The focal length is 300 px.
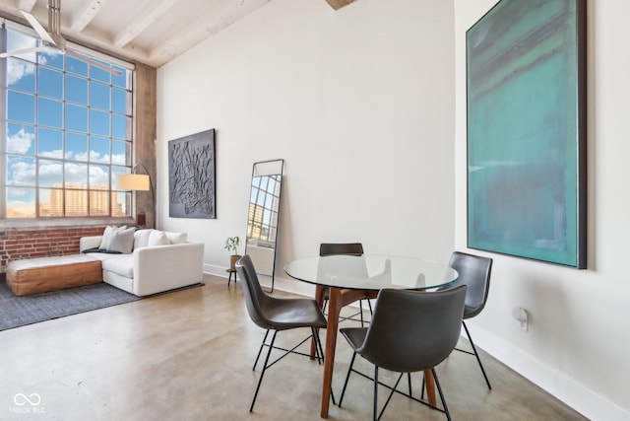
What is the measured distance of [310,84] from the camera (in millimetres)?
3977

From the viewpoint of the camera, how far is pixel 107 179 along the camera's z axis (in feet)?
19.6

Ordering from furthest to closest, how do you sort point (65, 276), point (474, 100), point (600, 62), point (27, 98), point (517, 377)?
point (27, 98)
point (65, 276)
point (474, 100)
point (517, 377)
point (600, 62)

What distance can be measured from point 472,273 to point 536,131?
1064 mm

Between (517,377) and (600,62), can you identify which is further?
(517,377)

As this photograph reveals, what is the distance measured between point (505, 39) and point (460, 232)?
5.04 ft

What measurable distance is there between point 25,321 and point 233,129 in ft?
11.5

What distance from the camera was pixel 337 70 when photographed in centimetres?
372

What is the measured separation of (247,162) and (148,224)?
3.15m

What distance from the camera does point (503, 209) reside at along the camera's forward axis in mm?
2217

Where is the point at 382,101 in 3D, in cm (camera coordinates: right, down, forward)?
(75, -121, 332)

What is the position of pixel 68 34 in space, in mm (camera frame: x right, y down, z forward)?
(-4429, -3165, 5391)

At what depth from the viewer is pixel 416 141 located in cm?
305

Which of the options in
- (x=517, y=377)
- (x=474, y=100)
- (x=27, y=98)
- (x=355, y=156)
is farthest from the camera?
(x=27, y=98)

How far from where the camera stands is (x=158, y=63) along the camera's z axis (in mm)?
6375

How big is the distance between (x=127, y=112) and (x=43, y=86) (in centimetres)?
132

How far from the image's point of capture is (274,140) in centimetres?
440

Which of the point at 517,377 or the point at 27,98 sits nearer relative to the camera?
the point at 517,377

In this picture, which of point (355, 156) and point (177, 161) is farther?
point (177, 161)

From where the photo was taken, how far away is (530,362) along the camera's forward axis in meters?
2.03

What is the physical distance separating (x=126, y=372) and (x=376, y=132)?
3.11m

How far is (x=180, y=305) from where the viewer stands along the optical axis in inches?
141

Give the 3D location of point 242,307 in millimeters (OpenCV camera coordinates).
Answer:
(-846, 1128, 3508)
